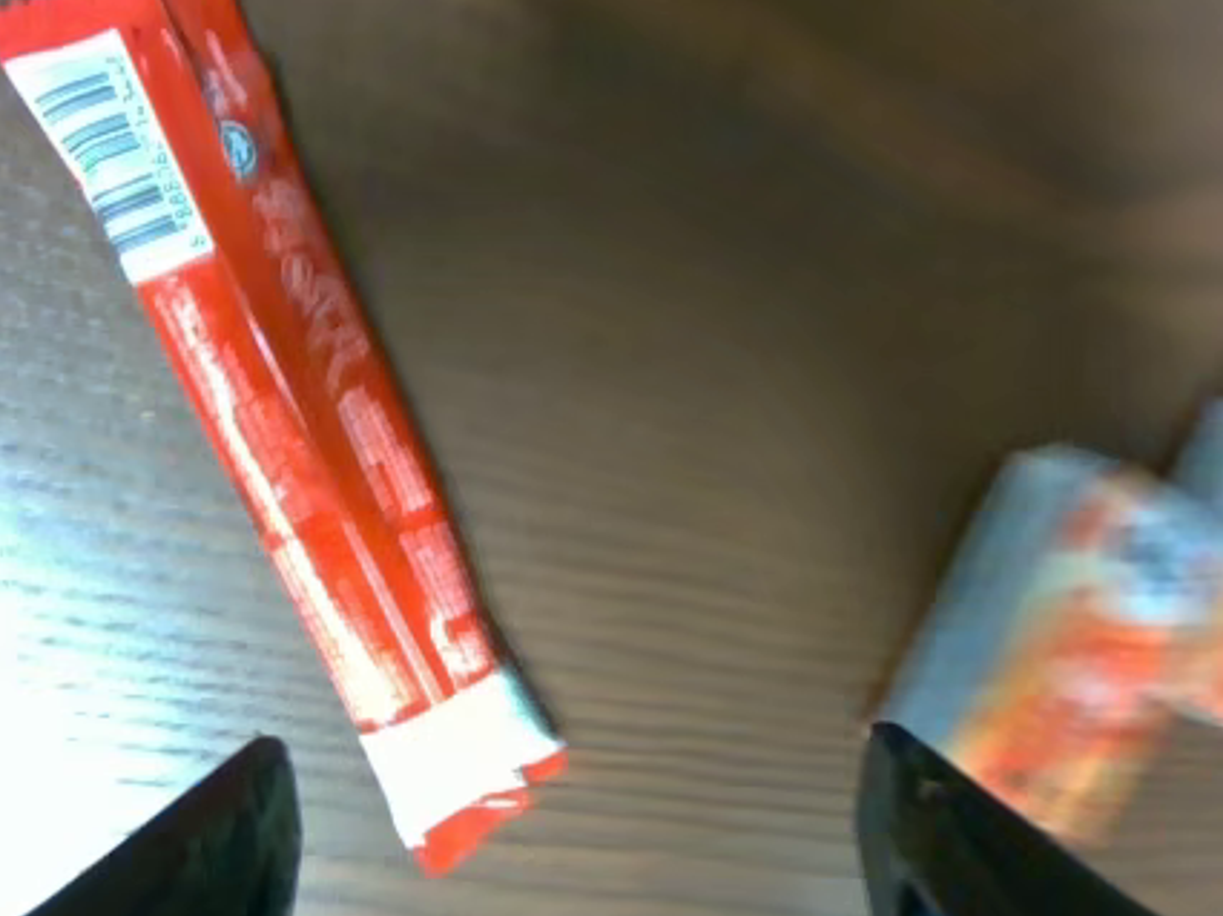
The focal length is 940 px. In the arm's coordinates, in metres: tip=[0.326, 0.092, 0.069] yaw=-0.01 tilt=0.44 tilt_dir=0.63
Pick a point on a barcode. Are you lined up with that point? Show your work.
Barcode: pixel (73, 78)
Where the gripper would land: (409, 603)
Error right in the image ≈ -0.047 m
Error up in the image ≈ 0.083 m
Image right, in the arm's axes = (cos(yaw), sin(yaw)) = (cos(-0.01), sin(-0.01)) = (1.000, -0.010)
Image up, in the arm's axes = (-sin(yaw), cos(yaw)) = (0.010, 1.000)
Move = error right * image right + error up * image up = -0.047 * (1.000, -0.010) + 0.083 * (0.010, 1.000) = (-0.046, 0.083) m
Goal = tip + move = (0.326, 0.092) + (-0.046, 0.083) = (0.280, 0.175) m
Length of the move = sqrt((-0.046)^2 + 0.083^2) = 0.095 m
Lined up (within 0.02 m)? 0.095 >= 0.02, so no
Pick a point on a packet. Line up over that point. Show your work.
Packet: pixel (139, 73)
Where the gripper would land: (409, 603)
Error right in the image ≈ -0.038 m
Error up in the image ≈ 0.084 m
Image right, in the arm's axes = (cos(yaw), sin(yaw)) = (cos(-0.01), sin(-0.01)) = (1.000, -0.010)
Image up, in the arm's axes = (-sin(yaw), cos(yaw)) = (0.010, 1.000)
Move = error right * image right + error up * image up = -0.038 * (1.000, -0.010) + 0.084 * (0.010, 1.000) = (-0.037, 0.084) m
Goal = tip + move = (0.326, 0.092) + (-0.037, 0.084) = (0.289, 0.176) m
Length of the move = sqrt((-0.037)^2 + 0.084^2) = 0.092 m
Already lined up (within 0.02 m)? 0.092 >= 0.02, so no
